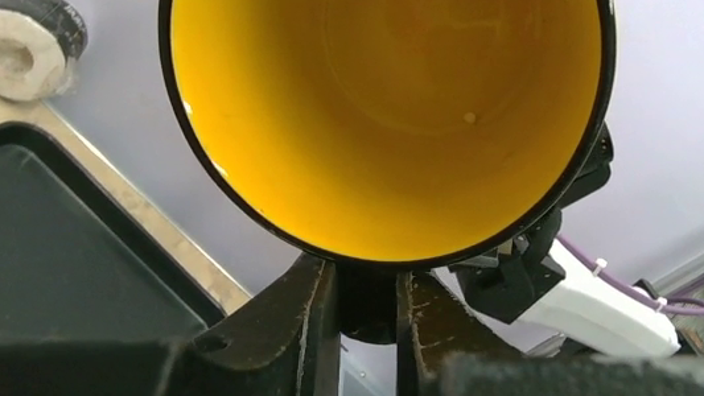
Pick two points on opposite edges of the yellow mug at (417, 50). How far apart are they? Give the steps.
Real size ≈ 8.5 cm
Opposite edges: (160, 50), (613, 50)
Apparent size = 613 - 160 = 453 px
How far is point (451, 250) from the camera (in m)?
0.105
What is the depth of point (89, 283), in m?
0.520
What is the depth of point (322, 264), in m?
0.110
